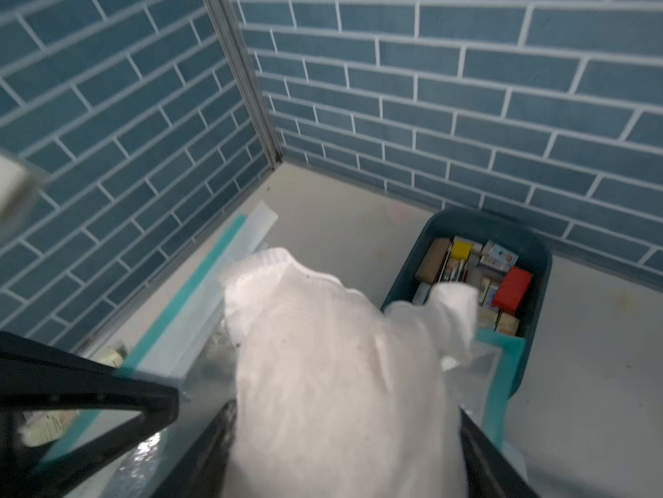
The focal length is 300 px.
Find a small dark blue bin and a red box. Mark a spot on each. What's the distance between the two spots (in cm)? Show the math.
Small dark blue bin: pixel (478, 226), depth ≈ 47.2 cm
Red box: pixel (517, 280), depth ≈ 42.2 cm
Difference in the image plane ≈ 7.8 cm
Depth difference = 47.2 - 42.2 = 5.0 cm
Distance = sqrt(difference in the image plane^2 + depth difference^2) = sqrt(7.8^2 + 5.0^2) = 9.3 cm
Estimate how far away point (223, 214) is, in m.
0.725
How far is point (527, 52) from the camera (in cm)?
34.1
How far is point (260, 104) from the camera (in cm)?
70.3
